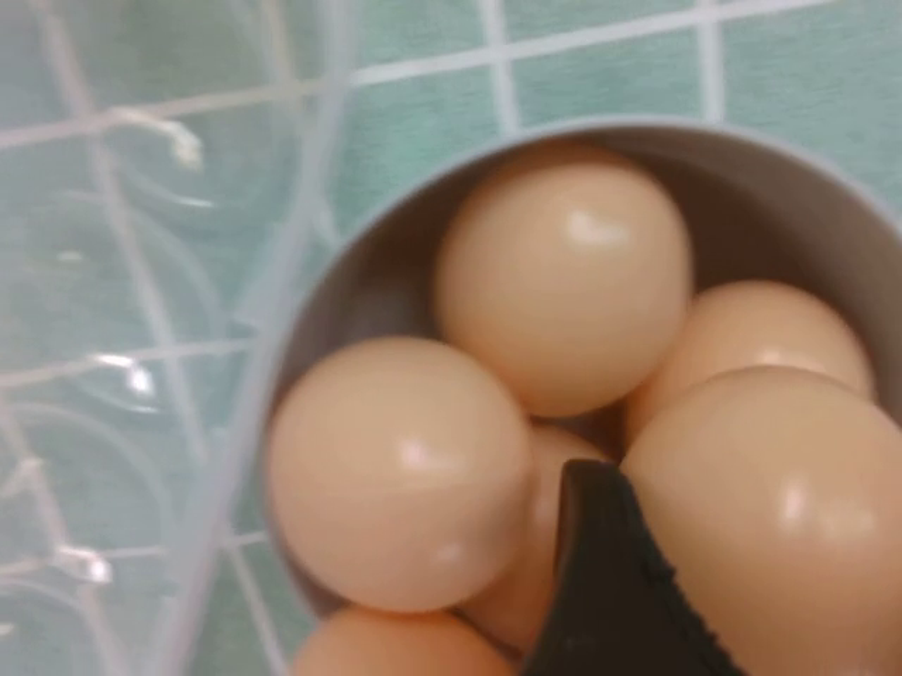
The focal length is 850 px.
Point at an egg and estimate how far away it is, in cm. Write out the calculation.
Position in the image: (565, 264)
Opposite edges: (487, 365), (652, 177)
Span in pixels = √((652 - 487)² + (365 - 177)²) = 250 px
Actual span ≈ 3.9 cm
Distance from the camera = focal length × actual span / span in pixels = 850 × 3.9 / 250 = 13.3 cm
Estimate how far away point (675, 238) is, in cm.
13.4
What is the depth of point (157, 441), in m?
0.19
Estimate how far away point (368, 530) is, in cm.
12.5
